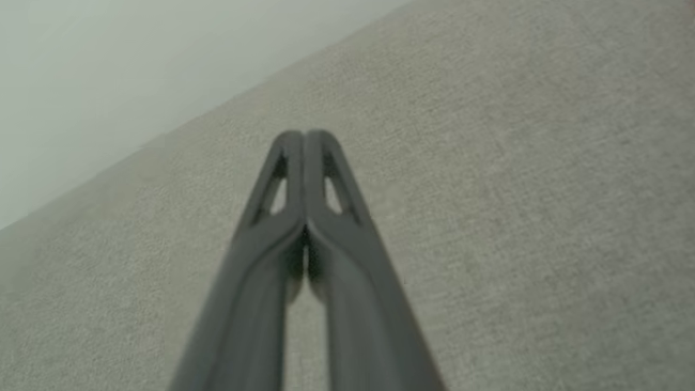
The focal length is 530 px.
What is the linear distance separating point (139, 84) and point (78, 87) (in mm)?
89

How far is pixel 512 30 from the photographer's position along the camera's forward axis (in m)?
0.31

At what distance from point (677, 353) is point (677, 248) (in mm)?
37

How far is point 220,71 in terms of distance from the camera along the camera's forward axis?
67.6cm

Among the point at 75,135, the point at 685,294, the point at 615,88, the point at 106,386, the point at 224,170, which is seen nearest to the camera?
the point at 685,294

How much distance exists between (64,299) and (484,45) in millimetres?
333

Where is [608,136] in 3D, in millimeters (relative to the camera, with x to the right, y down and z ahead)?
(110, -26, 228)

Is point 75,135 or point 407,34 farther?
point 75,135

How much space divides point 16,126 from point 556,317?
79.3 centimetres

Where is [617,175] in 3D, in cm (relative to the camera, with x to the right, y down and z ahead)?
(10.5, -0.9, 21.5)

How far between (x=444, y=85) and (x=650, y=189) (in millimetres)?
131

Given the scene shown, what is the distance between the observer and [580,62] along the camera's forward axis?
264mm

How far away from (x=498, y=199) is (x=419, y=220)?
0.04 metres

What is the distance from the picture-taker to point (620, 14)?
0.27 m

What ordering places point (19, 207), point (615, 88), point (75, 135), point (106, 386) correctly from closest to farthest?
point (615, 88) < point (106, 386) < point (75, 135) < point (19, 207)

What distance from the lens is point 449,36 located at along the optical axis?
0.34 metres

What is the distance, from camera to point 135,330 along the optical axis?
300 mm

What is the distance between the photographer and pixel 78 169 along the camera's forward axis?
784 mm

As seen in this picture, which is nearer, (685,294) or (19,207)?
(685,294)

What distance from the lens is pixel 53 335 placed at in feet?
1.12

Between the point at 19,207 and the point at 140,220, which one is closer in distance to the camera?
the point at 140,220

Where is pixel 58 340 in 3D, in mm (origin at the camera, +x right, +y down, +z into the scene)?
(-187, 94, 336)

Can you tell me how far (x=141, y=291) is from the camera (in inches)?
12.70
